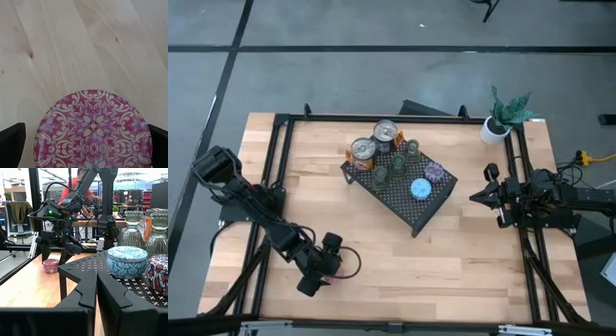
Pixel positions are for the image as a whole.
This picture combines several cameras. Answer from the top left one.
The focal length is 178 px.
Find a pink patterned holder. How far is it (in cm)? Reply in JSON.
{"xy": [92, 143], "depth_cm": 8.8}
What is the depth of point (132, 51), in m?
0.158
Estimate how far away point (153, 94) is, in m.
0.152
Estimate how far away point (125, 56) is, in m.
0.157
